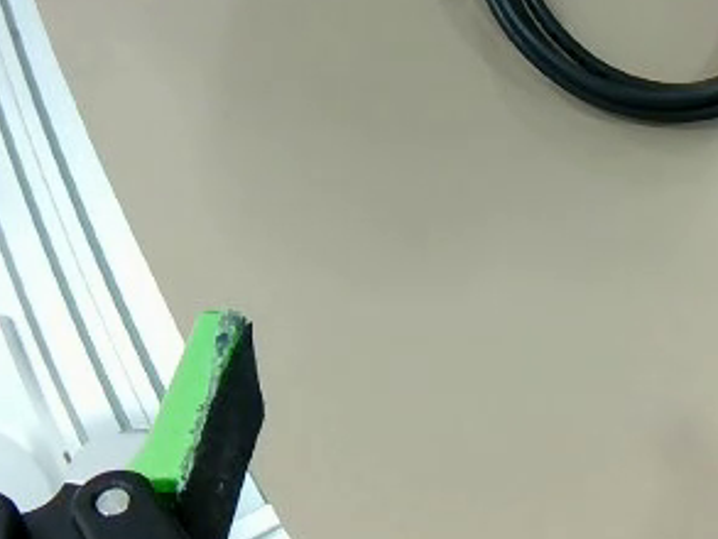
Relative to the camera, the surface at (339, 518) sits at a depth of 340 millimetres.
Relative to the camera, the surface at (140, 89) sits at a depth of 381 millimetres.
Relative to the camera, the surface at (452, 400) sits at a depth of 337 millimetres.
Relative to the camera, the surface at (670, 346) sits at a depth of 323 millimetres.
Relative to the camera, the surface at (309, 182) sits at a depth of 359 millimetres.
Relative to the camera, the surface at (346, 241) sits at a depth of 353 millimetres.
